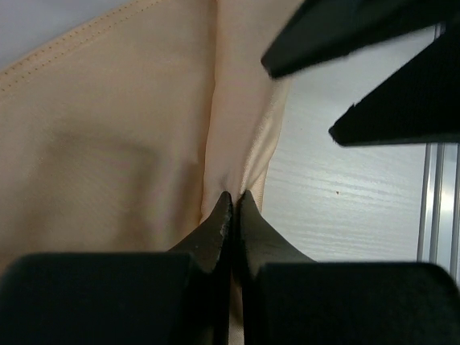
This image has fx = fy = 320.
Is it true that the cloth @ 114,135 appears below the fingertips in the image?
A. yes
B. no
B. no
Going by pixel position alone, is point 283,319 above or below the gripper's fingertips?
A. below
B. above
A. below
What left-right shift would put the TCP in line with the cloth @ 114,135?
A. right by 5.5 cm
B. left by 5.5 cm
B. left by 5.5 cm
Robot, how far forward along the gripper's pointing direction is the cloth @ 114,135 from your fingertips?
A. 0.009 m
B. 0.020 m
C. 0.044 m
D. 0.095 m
B. 0.020 m
